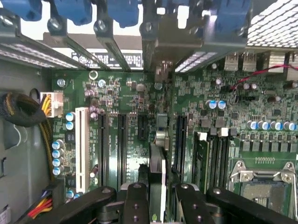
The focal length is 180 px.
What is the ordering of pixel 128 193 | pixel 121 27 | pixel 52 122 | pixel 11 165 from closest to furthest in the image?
pixel 121 27 → pixel 128 193 → pixel 11 165 → pixel 52 122

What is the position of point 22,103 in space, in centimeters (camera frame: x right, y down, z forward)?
(-9.9, -0.8, 14.2)

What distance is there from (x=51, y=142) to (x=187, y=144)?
0.14 m

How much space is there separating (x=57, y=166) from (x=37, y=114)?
0.07 m

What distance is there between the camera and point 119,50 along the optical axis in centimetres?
10.8

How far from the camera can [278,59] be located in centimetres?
16.2

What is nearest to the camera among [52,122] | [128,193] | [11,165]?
[128,193]

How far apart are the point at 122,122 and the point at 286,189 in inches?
7.75

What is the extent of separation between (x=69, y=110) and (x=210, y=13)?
0.531 ft

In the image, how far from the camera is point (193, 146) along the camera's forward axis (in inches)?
7.73

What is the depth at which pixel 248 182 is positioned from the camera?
200 millimetres

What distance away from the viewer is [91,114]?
183 mm

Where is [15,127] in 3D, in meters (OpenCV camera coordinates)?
(-0.104, 0.010, 0.142)

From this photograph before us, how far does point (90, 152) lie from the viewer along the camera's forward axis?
193mm

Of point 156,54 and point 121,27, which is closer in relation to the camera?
point 121,27

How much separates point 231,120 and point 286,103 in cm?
6.1

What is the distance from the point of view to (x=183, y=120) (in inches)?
7.46

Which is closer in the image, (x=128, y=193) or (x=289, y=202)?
(x=128, y=193)

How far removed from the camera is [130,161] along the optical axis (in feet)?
0.65

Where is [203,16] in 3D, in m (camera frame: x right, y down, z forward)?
(0.023, -0.041, 0.078)

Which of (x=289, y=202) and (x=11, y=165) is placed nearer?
(x=11, y=165)

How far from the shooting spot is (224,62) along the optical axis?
0.575ft

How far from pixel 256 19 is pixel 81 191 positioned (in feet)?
0.68
